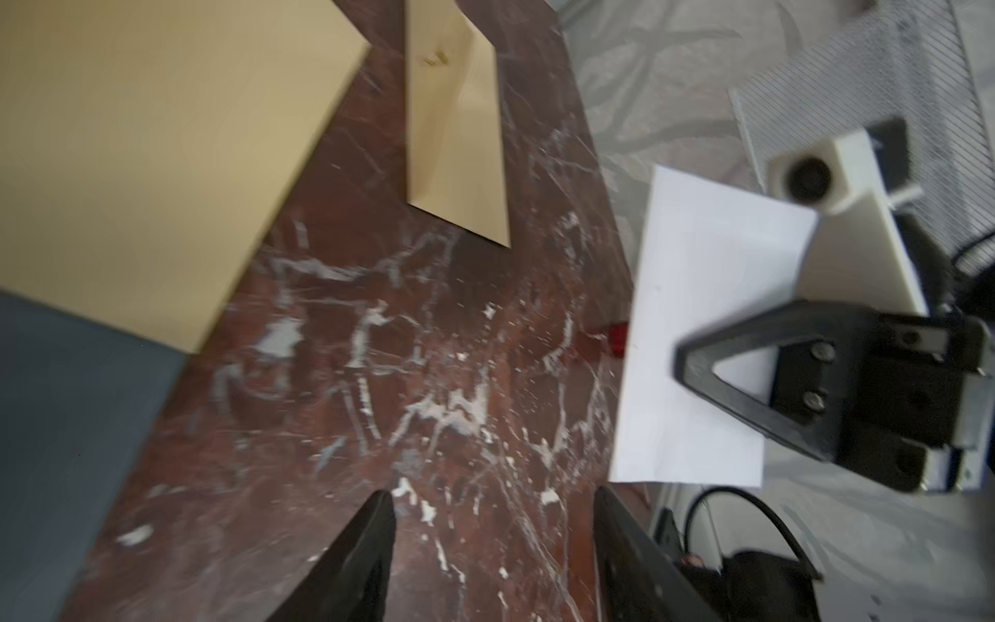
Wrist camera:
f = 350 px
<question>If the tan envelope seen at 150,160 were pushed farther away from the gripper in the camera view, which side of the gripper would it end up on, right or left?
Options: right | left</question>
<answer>left</answer>
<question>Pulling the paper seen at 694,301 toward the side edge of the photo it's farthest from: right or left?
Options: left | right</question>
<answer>left</answer>
